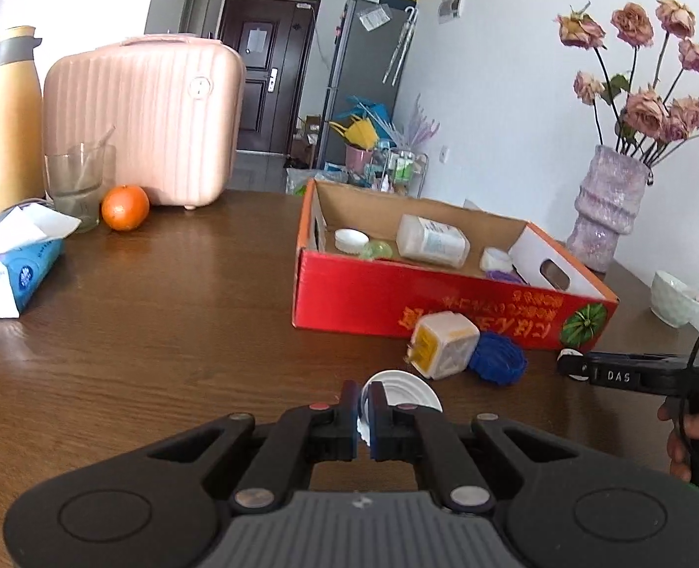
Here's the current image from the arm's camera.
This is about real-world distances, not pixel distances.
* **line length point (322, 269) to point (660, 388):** 269 millimeters
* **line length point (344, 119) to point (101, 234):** 2647 millimeters
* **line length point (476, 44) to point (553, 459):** 2033 millimeters
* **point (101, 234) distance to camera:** 384 millimeters
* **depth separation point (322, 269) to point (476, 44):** 1256 millimeters
